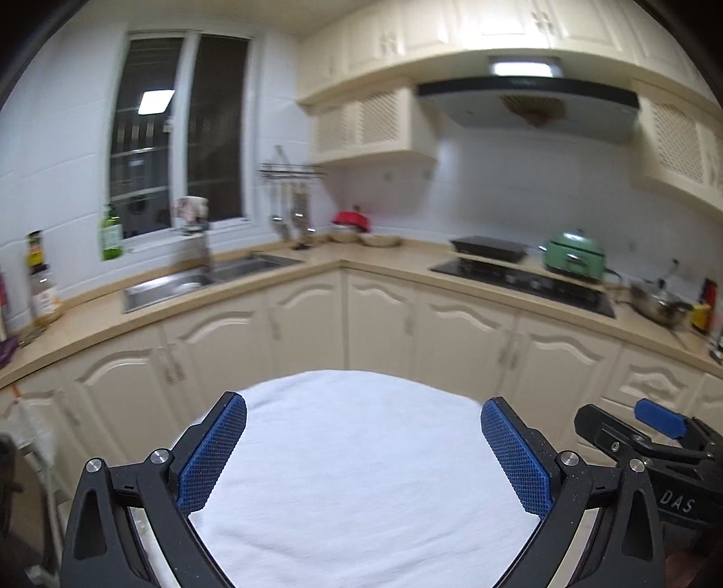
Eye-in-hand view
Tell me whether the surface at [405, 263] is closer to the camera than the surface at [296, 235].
yes
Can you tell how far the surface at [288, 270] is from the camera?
roughly 115.7 centimeters
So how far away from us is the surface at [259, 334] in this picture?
roughly 111.9 centimeters
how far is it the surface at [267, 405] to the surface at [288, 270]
roughly 79.2 centimeters
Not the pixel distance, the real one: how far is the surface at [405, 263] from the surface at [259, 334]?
roughly 71.3 centimeters
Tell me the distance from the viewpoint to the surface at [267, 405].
roughly 45.8 centimeters
